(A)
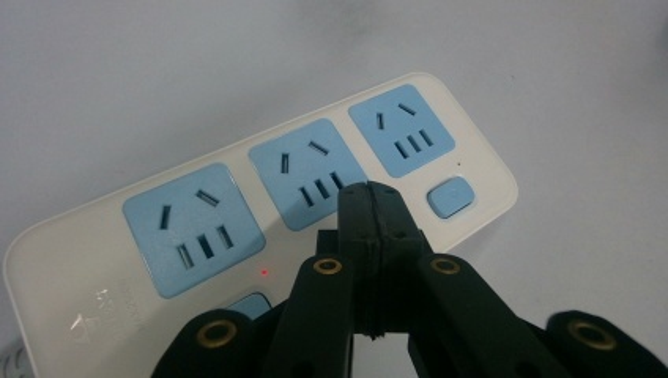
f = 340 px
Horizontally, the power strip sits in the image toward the left.
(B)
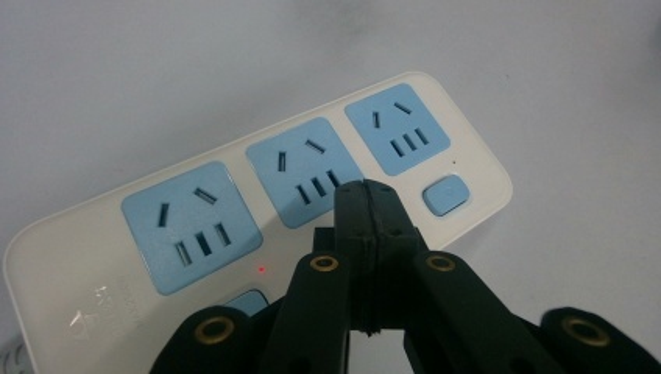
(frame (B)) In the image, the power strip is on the left.
